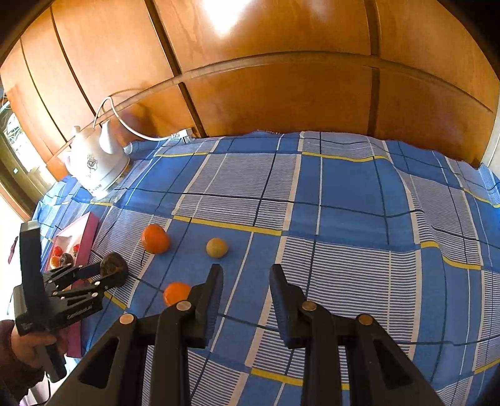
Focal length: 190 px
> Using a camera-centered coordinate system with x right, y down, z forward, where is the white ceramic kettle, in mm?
[-345, -133, 329]
